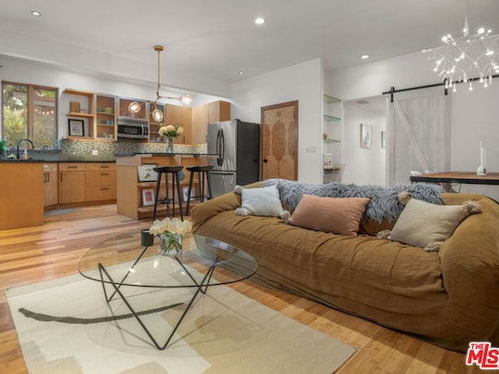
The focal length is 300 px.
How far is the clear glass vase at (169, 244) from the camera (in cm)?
181.2
